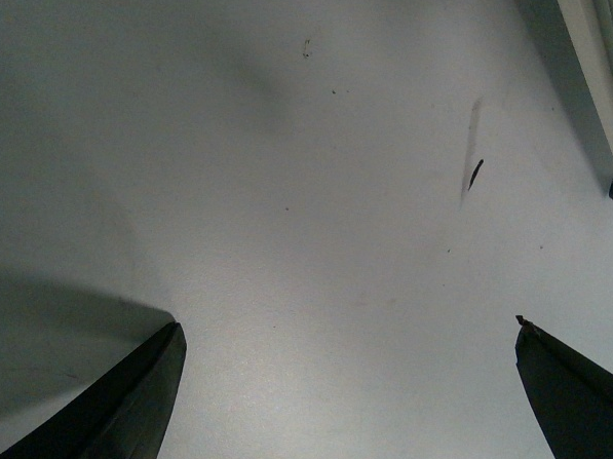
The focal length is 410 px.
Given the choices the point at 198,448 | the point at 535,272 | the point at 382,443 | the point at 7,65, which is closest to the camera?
the point at 7,65

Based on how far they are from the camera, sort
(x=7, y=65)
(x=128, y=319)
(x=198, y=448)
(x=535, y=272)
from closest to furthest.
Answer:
(x=7, y=65), (x=128, y=319), (x=198, y=448), (x=535, y=272)

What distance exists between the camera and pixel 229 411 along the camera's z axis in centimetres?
11.4

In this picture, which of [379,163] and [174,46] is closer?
[174,46]

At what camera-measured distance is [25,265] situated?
7.5 cm

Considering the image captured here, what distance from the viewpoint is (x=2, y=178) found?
0.229 feet

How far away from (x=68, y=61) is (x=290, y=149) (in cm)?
5.1

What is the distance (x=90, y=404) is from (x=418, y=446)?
174 millimetres

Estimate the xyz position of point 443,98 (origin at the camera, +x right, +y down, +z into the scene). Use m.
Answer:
(0.046, -0.044, 0.138)

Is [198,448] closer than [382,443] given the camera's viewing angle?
Yes

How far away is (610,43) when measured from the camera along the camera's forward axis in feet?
0.43

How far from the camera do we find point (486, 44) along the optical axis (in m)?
0.14

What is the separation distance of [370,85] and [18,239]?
92mm

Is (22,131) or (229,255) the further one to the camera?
(229,255)

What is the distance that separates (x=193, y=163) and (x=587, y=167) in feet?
0.83

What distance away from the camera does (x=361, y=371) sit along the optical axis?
0.490 feet

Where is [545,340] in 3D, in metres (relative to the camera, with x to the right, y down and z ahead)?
(0.054, 0.025, 0.091)

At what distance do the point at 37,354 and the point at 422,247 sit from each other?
12.3cm

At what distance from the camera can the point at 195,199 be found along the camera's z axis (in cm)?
9.3

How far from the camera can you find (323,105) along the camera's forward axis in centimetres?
10.8

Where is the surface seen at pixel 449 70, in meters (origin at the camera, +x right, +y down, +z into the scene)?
(0.047, -0.053, 0.136)

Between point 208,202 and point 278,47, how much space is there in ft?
0.13

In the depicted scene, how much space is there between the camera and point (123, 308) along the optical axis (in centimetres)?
8.9
